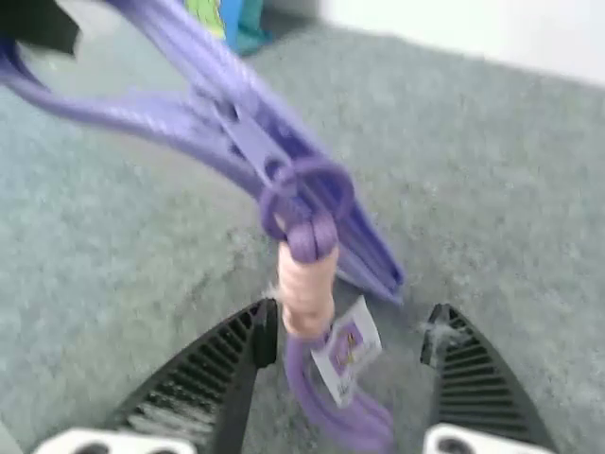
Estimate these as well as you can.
Question: Find the distance between the spot at pixel (543, 293) and the camera. In millimetres, please.
Answer: 254

Question: Am I right that the spot at pixel (486, 32) is closer to the camera than the spot at pixel (499, 302), or not? Write 1 for yes and 0 for no.
Answer: 0

Question: Let me know how far beyond the spot at pixel (431, 87) the spot at pixel (99, 68) sits along the viewing direction. In millimetres, please.
Answer: 97

